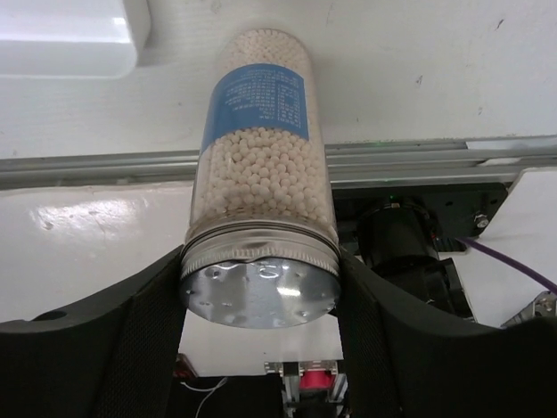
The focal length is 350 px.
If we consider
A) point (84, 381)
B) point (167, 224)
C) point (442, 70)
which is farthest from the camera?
point (167, 224)

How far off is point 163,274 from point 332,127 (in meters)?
0.18

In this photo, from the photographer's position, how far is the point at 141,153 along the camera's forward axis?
0.27m

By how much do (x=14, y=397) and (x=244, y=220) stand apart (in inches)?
2.92

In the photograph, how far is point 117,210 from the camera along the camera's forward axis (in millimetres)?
311

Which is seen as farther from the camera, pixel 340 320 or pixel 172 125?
pixel 172 125

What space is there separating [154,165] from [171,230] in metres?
0.08

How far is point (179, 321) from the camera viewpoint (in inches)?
5.01

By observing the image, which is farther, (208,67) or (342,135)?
(342,135)

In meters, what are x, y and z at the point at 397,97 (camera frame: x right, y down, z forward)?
(0.080, -0.075, 0.235)

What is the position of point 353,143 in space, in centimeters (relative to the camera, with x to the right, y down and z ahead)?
(5.7, -4.9, 26.6)

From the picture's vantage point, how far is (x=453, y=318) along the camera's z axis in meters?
0.08

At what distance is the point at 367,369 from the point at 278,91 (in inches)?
4.75

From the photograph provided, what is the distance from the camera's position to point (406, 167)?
28.8cm

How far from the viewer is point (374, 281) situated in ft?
0.34

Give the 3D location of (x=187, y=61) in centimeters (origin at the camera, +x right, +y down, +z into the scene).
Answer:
(-5.5, -9.0, 21.2)

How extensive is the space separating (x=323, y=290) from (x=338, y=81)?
0.506ft

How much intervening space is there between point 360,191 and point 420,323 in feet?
0.78

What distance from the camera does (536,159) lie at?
0.29m

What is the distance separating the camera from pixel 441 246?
0.36 meters

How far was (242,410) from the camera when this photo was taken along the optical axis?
0.76 meters

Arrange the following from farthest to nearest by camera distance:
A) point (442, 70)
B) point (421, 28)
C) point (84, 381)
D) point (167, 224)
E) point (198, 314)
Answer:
point (167, 224) > point (442, 70) > point (421, 28) > point (198, 314) > point (84, 381)

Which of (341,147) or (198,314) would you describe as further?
(341,147)
